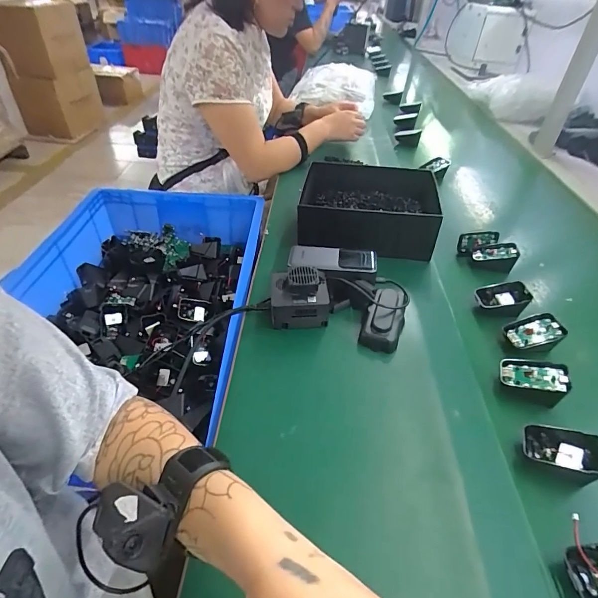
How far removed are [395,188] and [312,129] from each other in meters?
0.340

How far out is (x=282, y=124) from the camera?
1148mm

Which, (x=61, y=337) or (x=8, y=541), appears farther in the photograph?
(x=61, y=337)

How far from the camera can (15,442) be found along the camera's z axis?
0.834 feet

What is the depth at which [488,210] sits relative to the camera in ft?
2.709

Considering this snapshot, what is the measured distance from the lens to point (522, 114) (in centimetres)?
133.9

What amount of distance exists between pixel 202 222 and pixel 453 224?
0.574 meters

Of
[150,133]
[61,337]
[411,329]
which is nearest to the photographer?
[61,337]

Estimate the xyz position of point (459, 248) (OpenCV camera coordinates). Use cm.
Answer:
(28.9, -9.1, 67.8)

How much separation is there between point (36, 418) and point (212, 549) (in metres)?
0.145

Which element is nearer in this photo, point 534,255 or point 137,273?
point 137,273

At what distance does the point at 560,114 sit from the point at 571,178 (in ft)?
0.655

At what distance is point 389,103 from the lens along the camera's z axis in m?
1.493

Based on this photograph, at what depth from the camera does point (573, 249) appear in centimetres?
104.7

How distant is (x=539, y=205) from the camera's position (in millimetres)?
1131

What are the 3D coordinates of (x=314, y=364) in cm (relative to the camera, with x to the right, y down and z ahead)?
(1.9, 8.5, 48.5)

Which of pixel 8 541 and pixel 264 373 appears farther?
pixel 264 373

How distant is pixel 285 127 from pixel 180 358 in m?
0.803

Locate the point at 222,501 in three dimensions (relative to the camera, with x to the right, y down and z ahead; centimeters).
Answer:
(-4.7, 12.4, 23.2)

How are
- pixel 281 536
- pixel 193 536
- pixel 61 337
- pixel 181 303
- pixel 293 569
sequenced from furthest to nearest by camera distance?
pixel 181 303 → pixel 61 337 → pixel 193 536 → pixel 281 536 → pixel 293 569

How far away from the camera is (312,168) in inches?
30.47

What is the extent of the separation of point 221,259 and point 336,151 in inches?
17.44

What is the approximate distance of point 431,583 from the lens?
0.301 m
